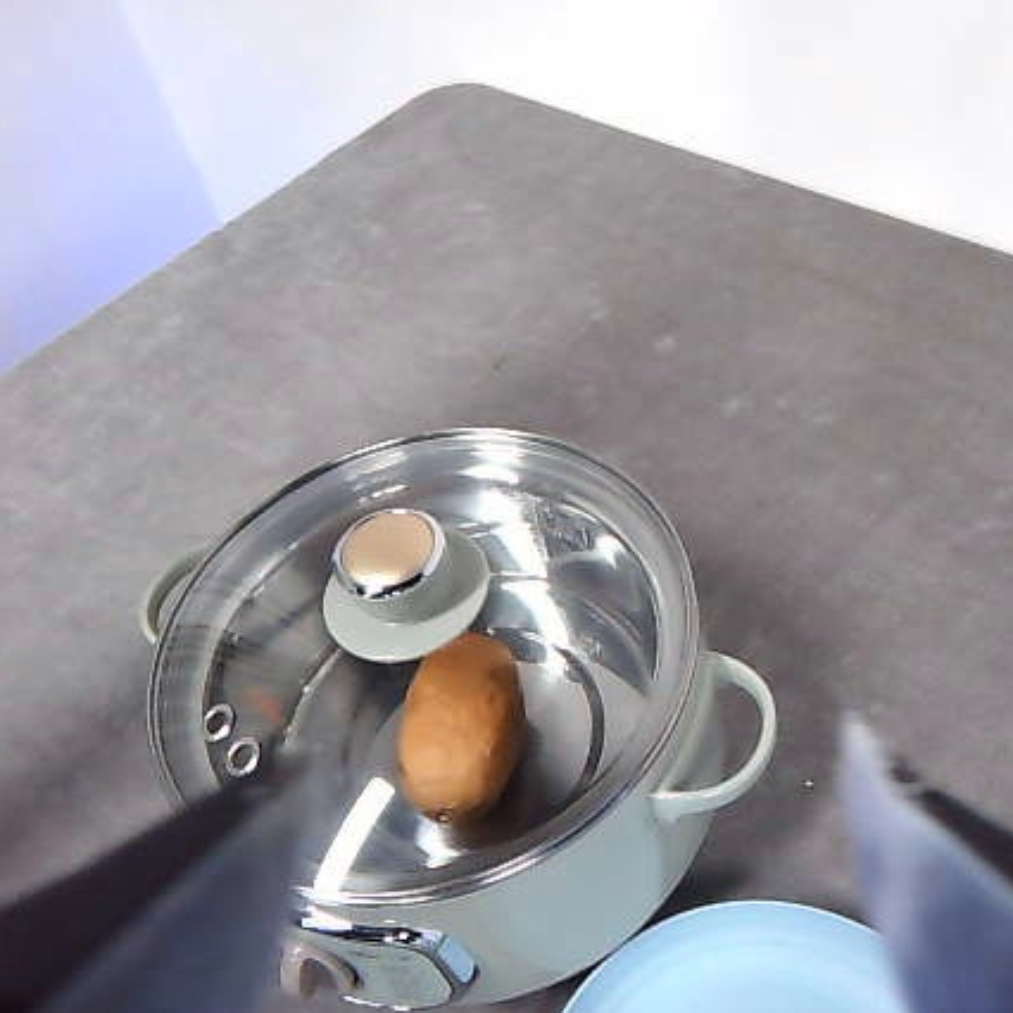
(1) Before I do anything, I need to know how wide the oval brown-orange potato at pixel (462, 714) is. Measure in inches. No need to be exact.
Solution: 2in.
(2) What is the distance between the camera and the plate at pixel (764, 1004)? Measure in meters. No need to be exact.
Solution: 0.47m.
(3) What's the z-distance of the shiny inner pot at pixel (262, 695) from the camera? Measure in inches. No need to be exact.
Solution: 21in.
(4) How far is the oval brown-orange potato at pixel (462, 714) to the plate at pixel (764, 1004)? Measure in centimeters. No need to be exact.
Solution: 18cm.
